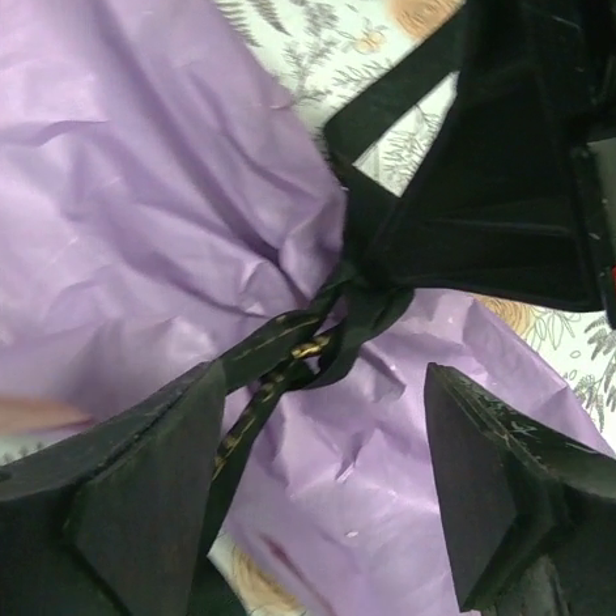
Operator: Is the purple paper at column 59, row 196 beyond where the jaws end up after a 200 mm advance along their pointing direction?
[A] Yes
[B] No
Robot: B
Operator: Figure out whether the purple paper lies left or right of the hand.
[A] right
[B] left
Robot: B
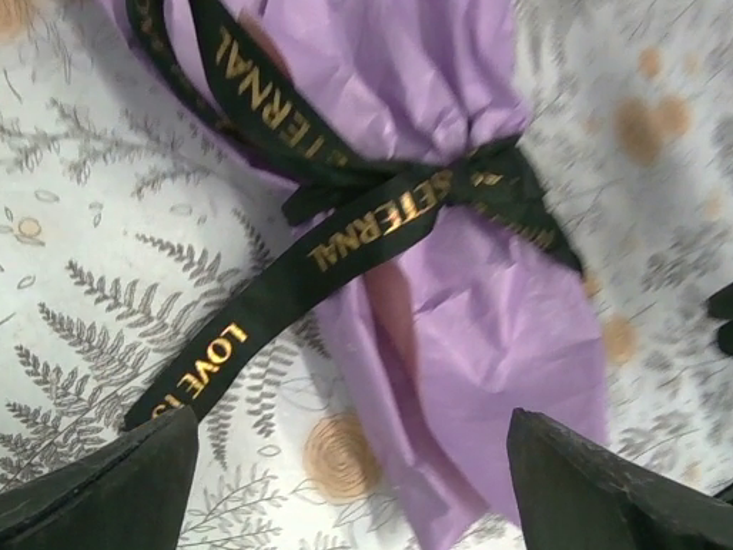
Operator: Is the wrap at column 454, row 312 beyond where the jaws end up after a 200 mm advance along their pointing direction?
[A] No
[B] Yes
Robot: A
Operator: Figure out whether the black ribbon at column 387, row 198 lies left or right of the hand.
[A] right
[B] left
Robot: A
